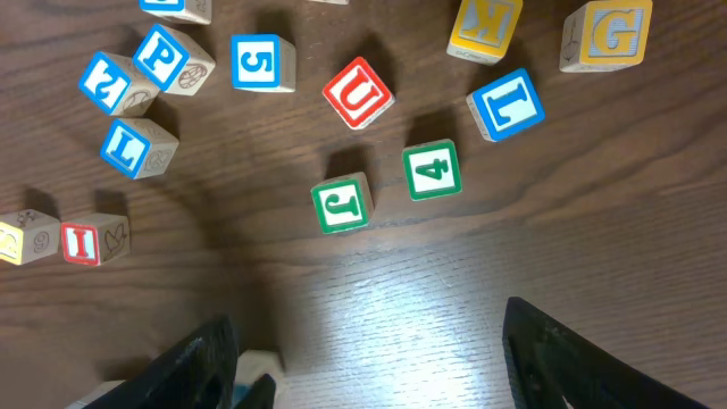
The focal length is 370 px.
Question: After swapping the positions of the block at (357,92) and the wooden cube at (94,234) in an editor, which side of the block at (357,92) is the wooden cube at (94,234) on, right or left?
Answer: right

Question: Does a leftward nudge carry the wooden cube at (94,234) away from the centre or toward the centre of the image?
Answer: away from the centre

